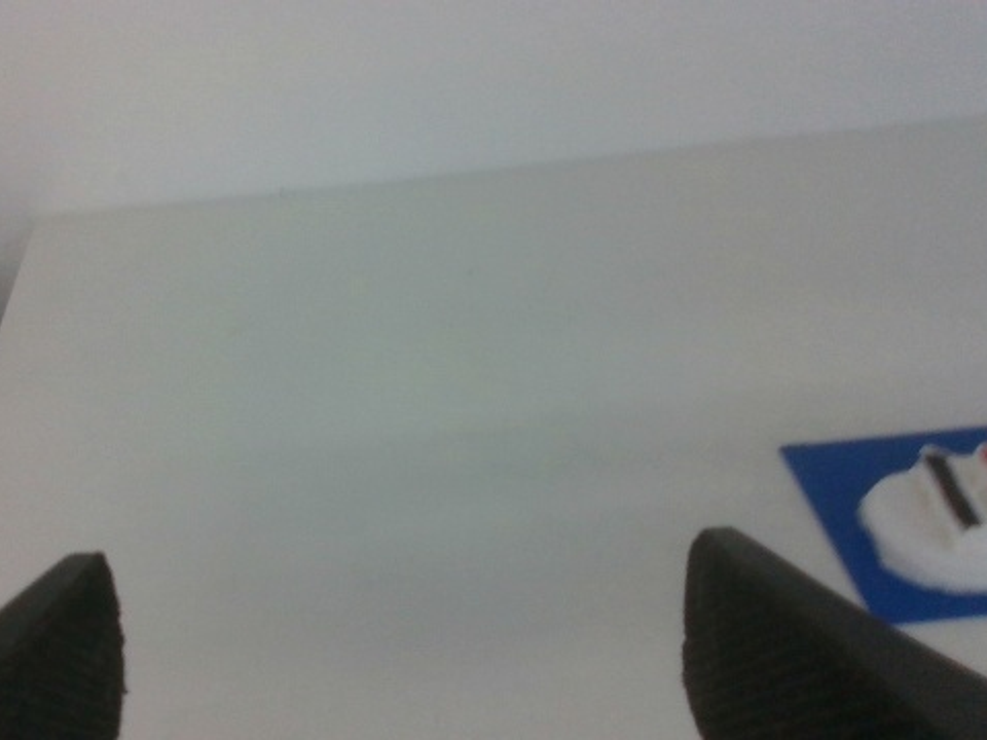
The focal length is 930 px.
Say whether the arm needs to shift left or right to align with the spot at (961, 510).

right

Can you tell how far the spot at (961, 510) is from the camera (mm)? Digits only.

359

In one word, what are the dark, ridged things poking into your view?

Fingers

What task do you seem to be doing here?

Unclear, perhaps approaching a white item

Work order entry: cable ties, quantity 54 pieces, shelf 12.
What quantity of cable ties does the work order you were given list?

The work order lists 54 pieces of cable ties.

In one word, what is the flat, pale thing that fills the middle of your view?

Table

